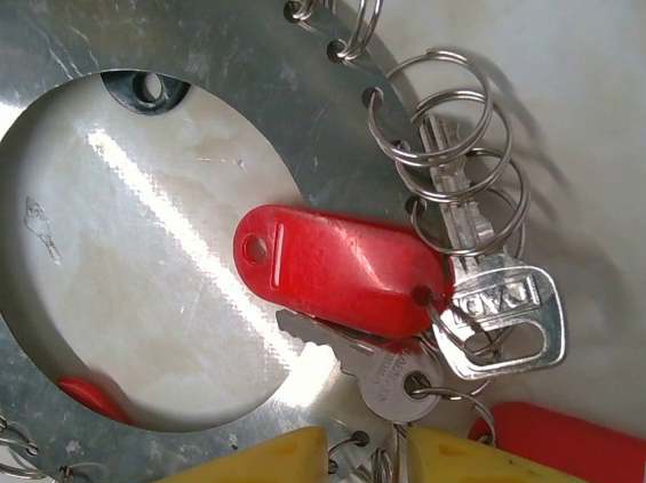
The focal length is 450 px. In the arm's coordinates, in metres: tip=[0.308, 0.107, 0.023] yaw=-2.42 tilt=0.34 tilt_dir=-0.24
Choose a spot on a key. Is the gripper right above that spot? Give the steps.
Key: pixel (382, 365)
Going straight down, the gripper lands at: (379, 420)
Error right in the image: about 0.002 m
Error up in the image: about 0.017 m
Image right, in the arm's axes = (cos(yaw), sin(yaw)) = (cos(-2.42), sin(-2.42)) = (-0.751, -0.661)
Image up, in the arm's axes = (-sin(yaw), cos(yaw)) = (0.661, -0.751)
Move = error right * image right + error up * image up = 0.002 * (-0.751, -0.661) + 0.017 * (0.661, -0.751) = (0.010, -0.014) m
New position = tip + move = (0.308, 0.107) + (0.010, -0.014) = (0.318, 0.093) m
Length of the move = sqrt(0.010^2 + (-0.014)^2) = 0.017 m
Lined up (within 0.02 m)? 0.017 < 0.02, so yes
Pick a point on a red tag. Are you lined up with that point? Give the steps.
Red tag: pixel (359, 274)
Going straight down, the gripper lands at: (379, 420)
Error right in the image: about -0.002 m
Error up in the image: about 0.037 m
Image right, in the arm's axes = (cos(yaw), sin(yaw)) = (cos(-2.42), sin(-2.42)) = (-0.751, -0.661)
Image up, in the arm's axes = (-sin(yaw), cos(yaw)) = (0.661, -0.751)
Move = error right * image right + error up * image up = -0.002 * (-0.751, -0.661) + 0.037 * (0.661, -0.751) = (0.026, -0.026) m
New position = tip + move = (0.308, 0.107) + (0.026, -0.026) = (0.334, 0.081) m
Length of the move = sqrt(0.026^2 + (-0.026)^2) = 0.037 m
Lined up (within 0.02 m)? 0.037 >= 0.02, so no
